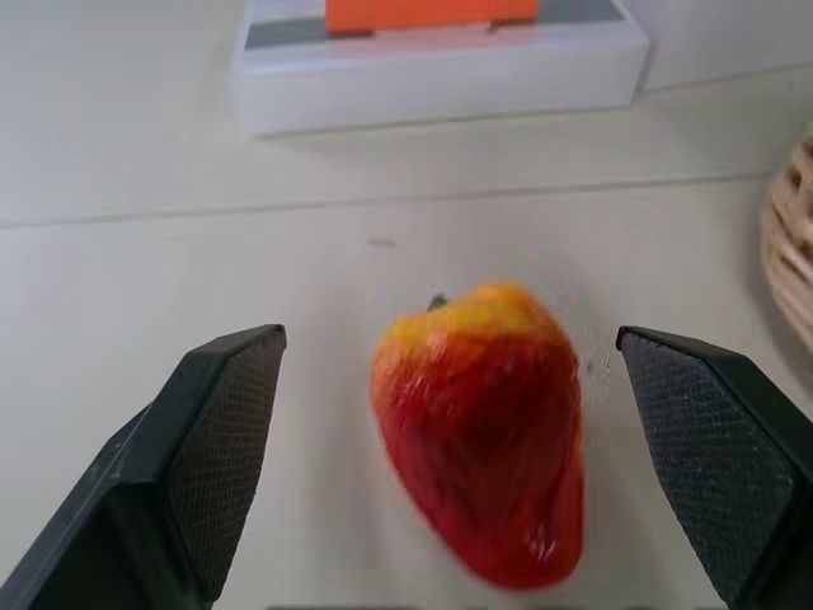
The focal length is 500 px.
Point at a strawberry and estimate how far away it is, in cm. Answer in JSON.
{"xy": [483, 426], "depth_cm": 9.7}
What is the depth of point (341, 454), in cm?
12.9
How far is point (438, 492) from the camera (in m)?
0.106
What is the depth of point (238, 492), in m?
0.076
